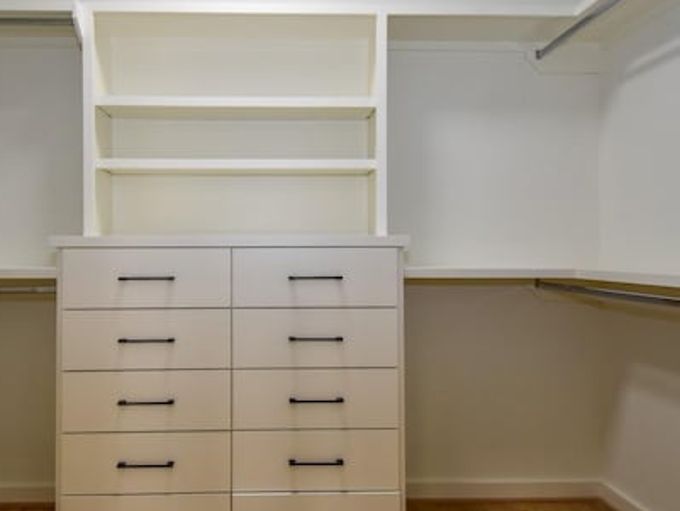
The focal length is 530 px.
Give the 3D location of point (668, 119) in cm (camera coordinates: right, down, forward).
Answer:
(114, -48, 203)

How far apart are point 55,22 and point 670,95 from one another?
2.24 m

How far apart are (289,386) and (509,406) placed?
3.78ft

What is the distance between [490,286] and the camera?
7.86 ft

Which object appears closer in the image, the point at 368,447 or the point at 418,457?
the point at 368,447

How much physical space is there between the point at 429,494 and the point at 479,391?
0.49m

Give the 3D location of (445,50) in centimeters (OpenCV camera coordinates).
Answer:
(44, -89, 234)

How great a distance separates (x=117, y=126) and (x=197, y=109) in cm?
42

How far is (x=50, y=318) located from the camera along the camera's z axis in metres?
2.14

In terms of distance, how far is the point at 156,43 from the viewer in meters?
2.12

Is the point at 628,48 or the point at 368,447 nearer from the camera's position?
the point at 368,447

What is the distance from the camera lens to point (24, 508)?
2091 millimetres

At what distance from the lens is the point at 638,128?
7.18ft

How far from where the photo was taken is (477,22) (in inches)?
83.5

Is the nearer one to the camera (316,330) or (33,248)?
(316,330)

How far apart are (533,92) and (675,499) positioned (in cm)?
162

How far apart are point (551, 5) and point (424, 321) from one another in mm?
1405

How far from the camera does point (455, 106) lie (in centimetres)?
237

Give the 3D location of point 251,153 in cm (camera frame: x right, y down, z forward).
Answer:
(-38, -43, 221)

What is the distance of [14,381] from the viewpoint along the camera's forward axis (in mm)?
2118

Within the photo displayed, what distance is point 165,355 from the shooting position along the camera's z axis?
167 centimetres
